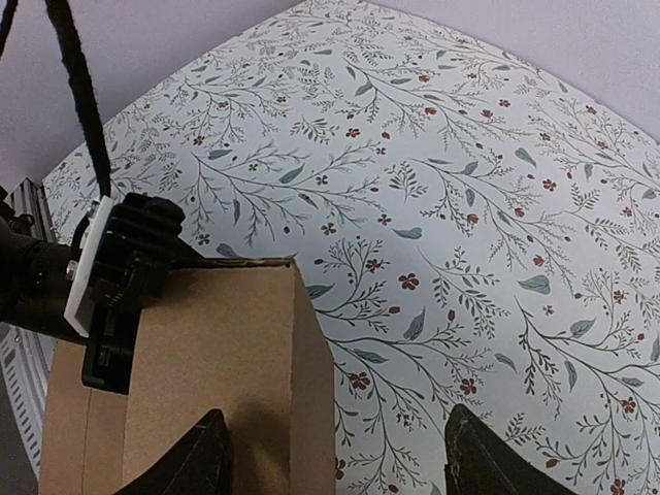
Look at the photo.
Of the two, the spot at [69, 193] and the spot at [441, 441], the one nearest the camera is the spot at [441, 441].
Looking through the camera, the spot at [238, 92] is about 48.4 cm away.
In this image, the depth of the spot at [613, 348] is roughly 24.1 cm.
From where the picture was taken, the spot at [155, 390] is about 10.2 cm away.
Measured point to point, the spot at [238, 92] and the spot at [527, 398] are 52.6 cm apart.
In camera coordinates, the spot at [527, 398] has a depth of 23.8 cm.
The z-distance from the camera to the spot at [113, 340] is 14.0 cm.
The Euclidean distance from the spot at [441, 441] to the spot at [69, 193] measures 58.0 cm.
